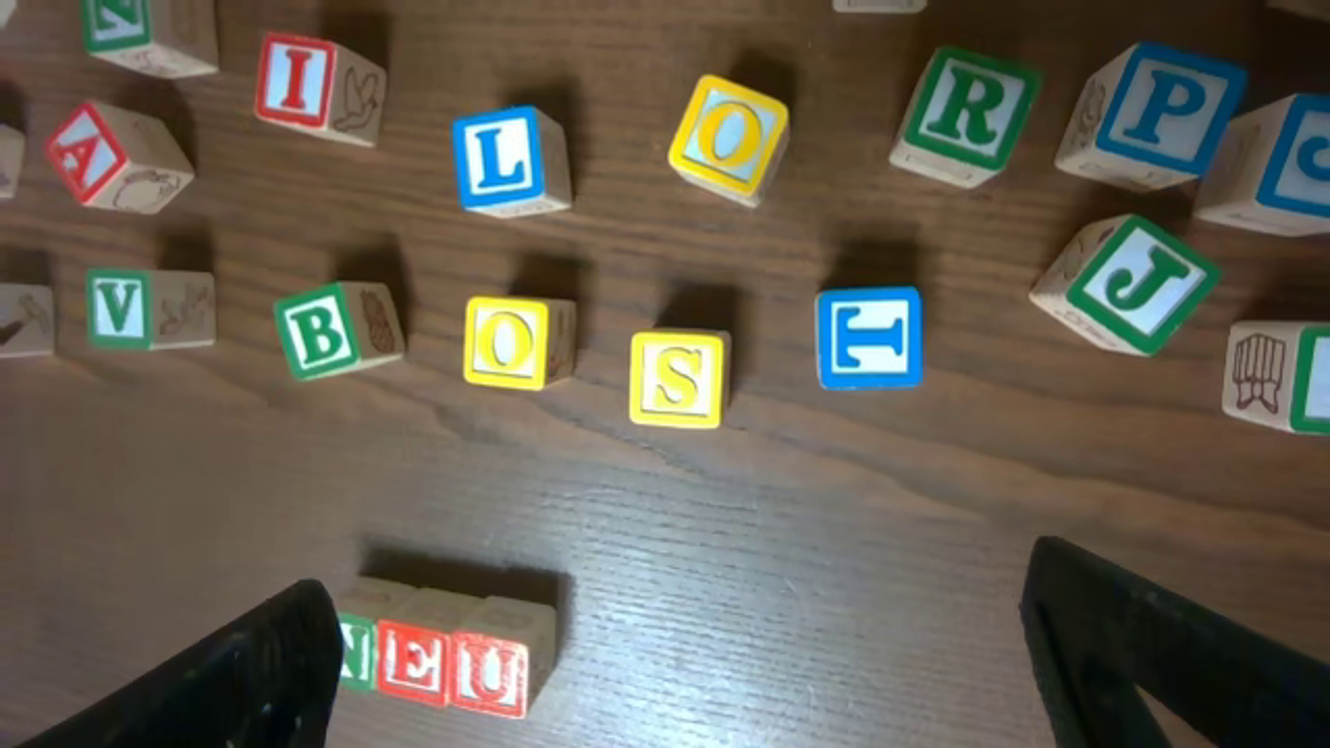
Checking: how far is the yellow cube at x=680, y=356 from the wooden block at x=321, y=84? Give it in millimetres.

It's about 157 millimetres.

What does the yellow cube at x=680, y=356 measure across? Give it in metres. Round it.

About 0.03 metres, judging by the image.

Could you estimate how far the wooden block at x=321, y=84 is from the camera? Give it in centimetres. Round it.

23 centimetres.

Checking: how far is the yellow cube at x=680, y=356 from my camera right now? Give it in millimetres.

Approximately 217 millimetres.

